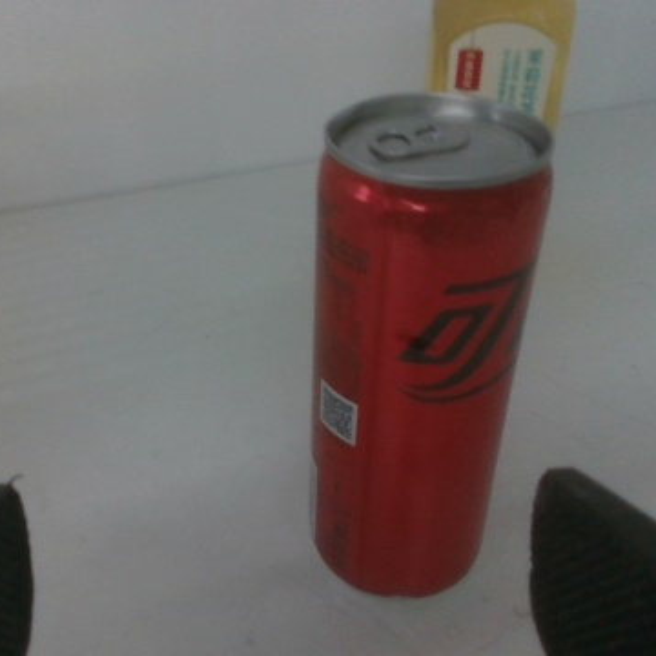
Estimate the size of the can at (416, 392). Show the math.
Actual span ≈ 14.9 cm
Edge pixels: (400, 594), (442, 93)
Span in pixels = √((442 - 400)² + (594 - 93)²) = 503 px
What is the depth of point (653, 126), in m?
0.569
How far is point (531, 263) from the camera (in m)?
0.197
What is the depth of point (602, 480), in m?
0.304
